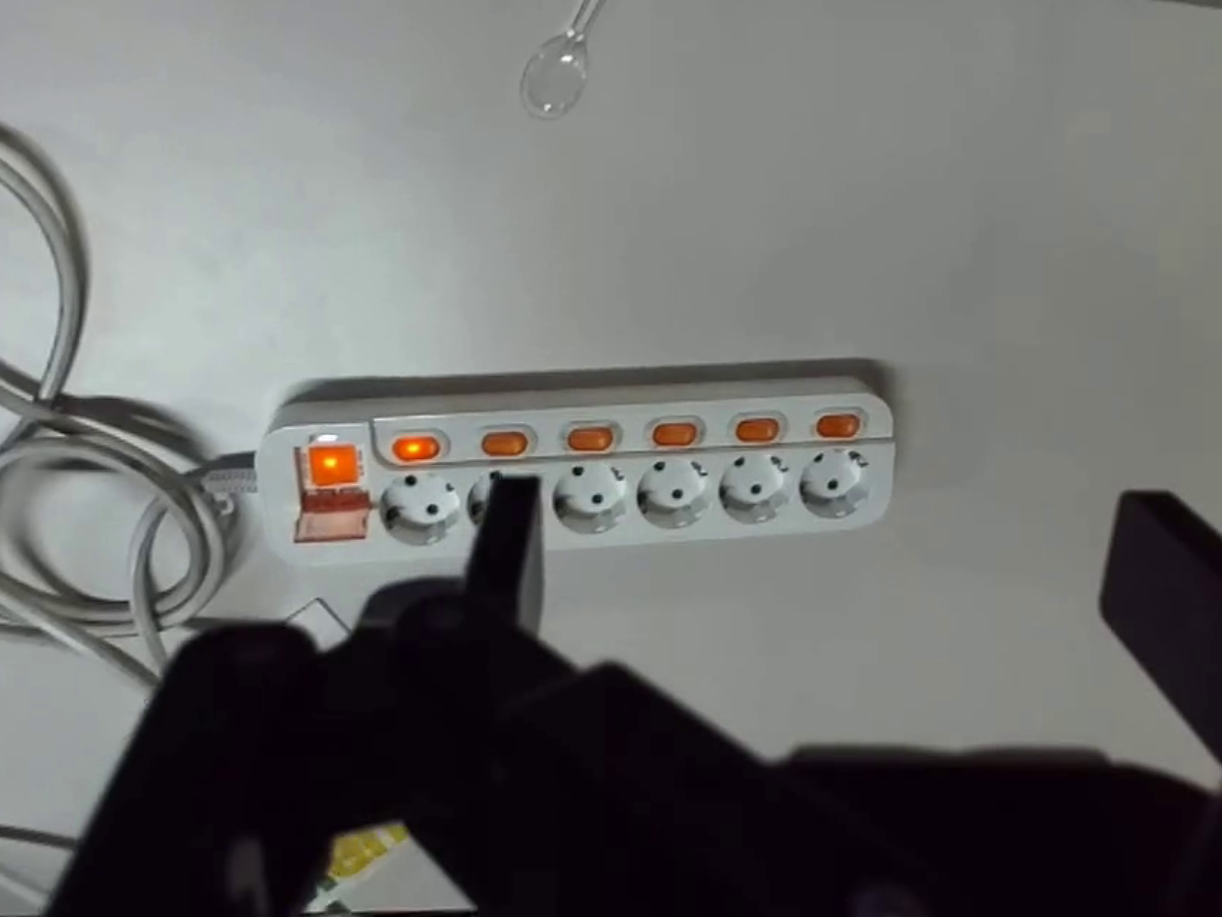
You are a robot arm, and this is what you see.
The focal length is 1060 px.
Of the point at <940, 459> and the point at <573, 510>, the point at <573, 510> is higher.
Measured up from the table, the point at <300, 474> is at 1.3 inches.
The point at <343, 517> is 1.7 inches above the table.
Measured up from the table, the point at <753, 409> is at 1.6 inches.
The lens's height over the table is 20.3 inches.
